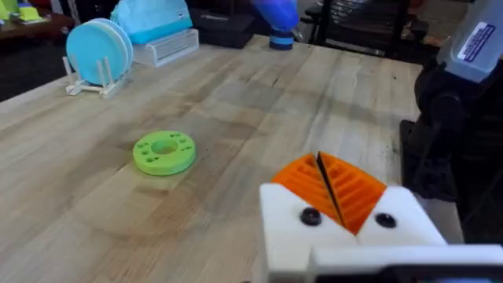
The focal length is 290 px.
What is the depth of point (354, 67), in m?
0.798
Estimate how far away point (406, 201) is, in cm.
12.5
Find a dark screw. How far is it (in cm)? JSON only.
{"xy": [310, 215], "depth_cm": 11.2}
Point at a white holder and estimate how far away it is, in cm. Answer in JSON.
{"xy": [111, 85], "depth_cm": 58.1}
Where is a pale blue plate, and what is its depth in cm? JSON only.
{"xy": [93, 45], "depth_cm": 56.4}
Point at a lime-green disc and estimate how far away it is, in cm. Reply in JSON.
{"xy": [165, 148], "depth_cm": 44.1}
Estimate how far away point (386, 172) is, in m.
0.445
